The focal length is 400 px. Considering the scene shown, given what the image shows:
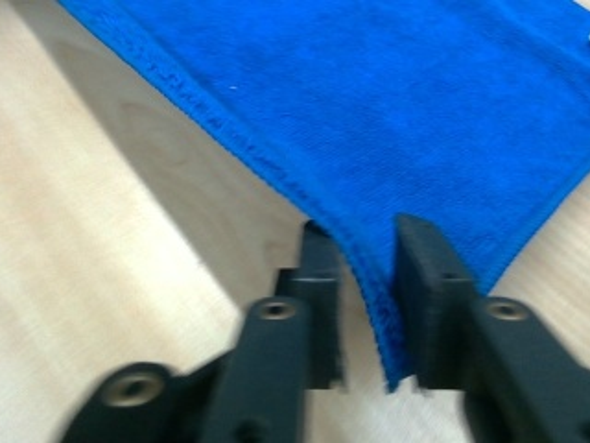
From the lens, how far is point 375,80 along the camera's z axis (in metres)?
0.197

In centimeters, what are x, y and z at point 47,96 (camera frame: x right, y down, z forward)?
(-11.3, -5.7, 19.3)

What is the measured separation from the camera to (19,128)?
18.3cm

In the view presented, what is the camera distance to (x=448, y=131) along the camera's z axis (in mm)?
182

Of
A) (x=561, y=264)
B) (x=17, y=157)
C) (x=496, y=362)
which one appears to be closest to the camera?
(x=496, y=362)

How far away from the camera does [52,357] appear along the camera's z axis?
0.136m

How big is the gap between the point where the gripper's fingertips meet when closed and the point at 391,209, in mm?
53

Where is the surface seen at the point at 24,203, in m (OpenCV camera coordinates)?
(-0.104, -0.007, 0.165)

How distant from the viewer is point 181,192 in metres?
0.168

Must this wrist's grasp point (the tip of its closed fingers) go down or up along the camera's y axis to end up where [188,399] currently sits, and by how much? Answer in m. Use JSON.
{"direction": "down", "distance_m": 0.021}

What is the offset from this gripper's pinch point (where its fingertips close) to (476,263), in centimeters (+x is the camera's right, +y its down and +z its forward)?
(4.9, 0.9, 3.4)

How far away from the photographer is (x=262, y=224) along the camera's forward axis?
0.530ft

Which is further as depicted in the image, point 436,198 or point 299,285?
point 436,198

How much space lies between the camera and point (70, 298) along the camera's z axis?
146 mm

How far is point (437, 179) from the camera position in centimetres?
16.8

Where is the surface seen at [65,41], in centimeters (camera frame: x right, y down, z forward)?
(-11.5, -9.1, 21.2)

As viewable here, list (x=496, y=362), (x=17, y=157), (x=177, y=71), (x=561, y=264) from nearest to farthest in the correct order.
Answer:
1. (x=496, y=362)
2. (x=561, y=264)
3. (x=17, y=157)
4. (x=177, y=71)

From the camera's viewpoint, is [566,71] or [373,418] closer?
[373,418]

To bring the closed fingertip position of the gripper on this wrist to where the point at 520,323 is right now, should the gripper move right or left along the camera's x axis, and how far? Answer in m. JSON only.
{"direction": "right", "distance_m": 0.018}

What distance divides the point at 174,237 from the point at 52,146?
7.1cm

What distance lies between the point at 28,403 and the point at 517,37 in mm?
276

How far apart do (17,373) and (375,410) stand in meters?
0.114

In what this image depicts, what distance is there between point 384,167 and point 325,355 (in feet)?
0.364

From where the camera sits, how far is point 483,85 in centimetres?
19.8

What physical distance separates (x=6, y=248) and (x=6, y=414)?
5.8 cm

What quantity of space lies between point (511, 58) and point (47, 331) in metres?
0.247
